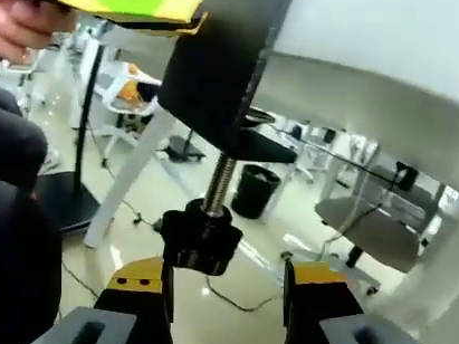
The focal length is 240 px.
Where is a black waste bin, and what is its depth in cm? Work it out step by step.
Pixel: (258, 184)
Edges: (238, 184), (268, 199)
Size in the image = √((268 − 238)² + (199 − 184)²) = 34 px
Physical size ≈ 20.6 cm
Depth = focal length × physical size ÷ size in the image = 240 × 20.6 ÷ 34 = 145.4 cm
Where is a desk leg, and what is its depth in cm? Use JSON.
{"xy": [159, 129], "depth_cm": 65.0}
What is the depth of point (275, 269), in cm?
100.7
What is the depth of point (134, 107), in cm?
136.5
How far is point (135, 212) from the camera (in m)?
1.061
